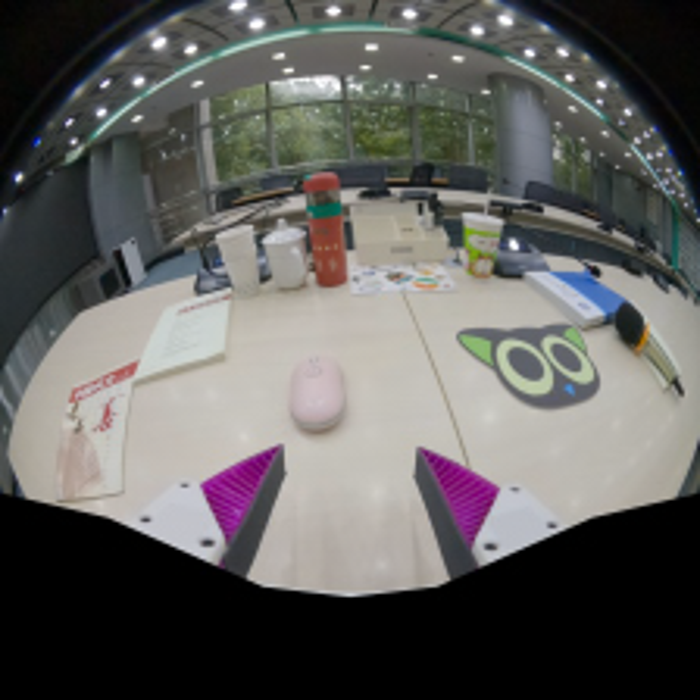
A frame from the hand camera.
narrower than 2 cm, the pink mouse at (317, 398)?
No
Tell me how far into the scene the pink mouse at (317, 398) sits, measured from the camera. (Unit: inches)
10.6 in
